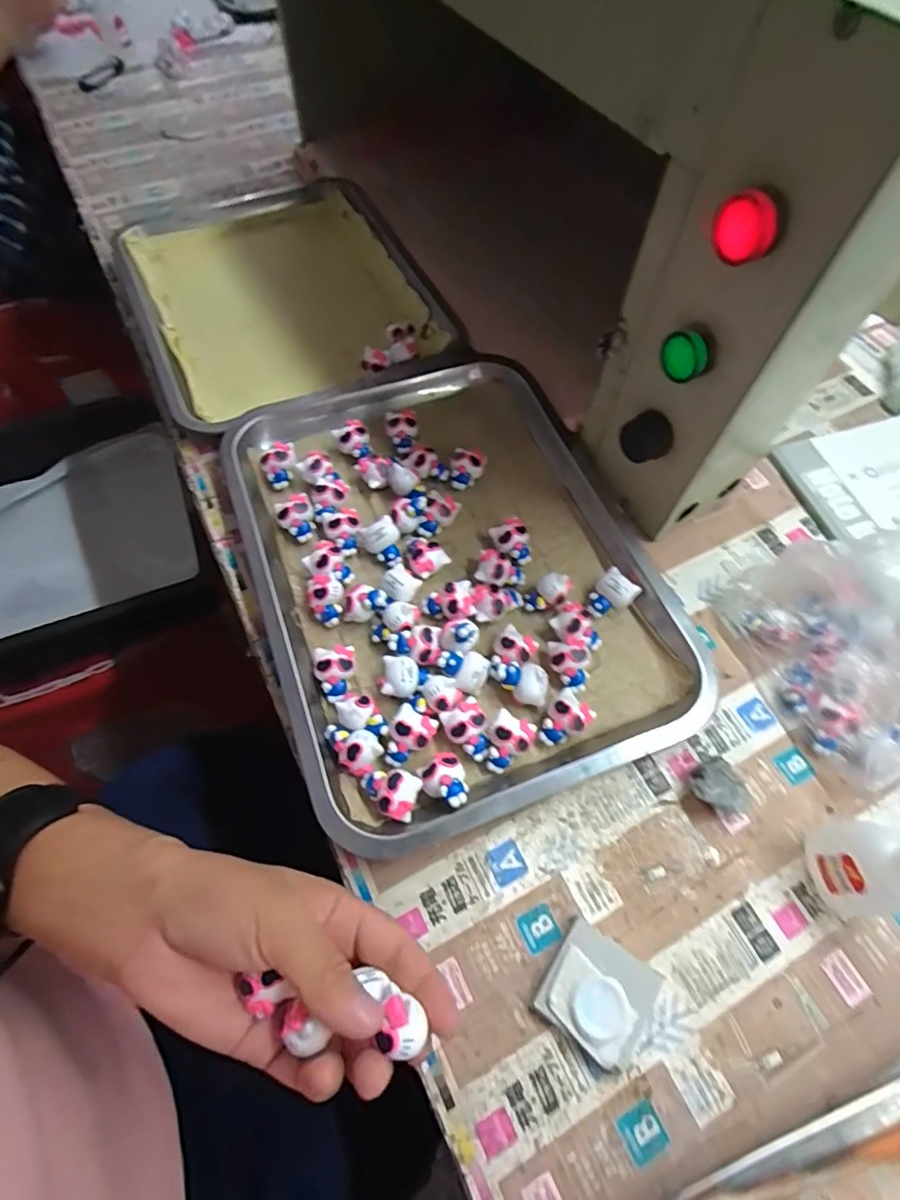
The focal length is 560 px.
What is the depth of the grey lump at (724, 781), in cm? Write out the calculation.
Endpoints: (701, 761), (742, 812)
Physical size ≈ 3.9 cm
Size in the image = √((742 - 701)² + (812 - 761)²) = 65 px
Depth = focal length · physical size / size in the image = 560 · 3.9 / 65 = 33.6 cm
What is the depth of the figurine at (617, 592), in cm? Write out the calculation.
Endpoints: (625, 576), (593, 616)
Physical size ≈ 3.6 cm
Size in the image = √((625 - 593)² + (616 - 576)²) = 51 px
Depth = focal length · physical size / size in the image = 560 · 3.6 / 51 = 39.5 cm
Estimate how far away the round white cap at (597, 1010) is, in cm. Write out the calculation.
Endpoints: (599, 975), (599, 1045)
Physical size ≈ 3.5 cm
Size in the image = 1045 - 975 = 70 px
Depth = focal length · physical size / size in the image = 560 · 3.5 / 70 = 28.0 cm
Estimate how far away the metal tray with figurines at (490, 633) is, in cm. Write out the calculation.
Endpoints: (386, 383), (535, 803)
Physical size ≈ 33.0 cm
Size in the image = √((535 - 386)² + (803 - 383)²) = 446 px
Depth = focal length · physical size / size in the image = 560 · 33.0 / 446 = 41.4 cm
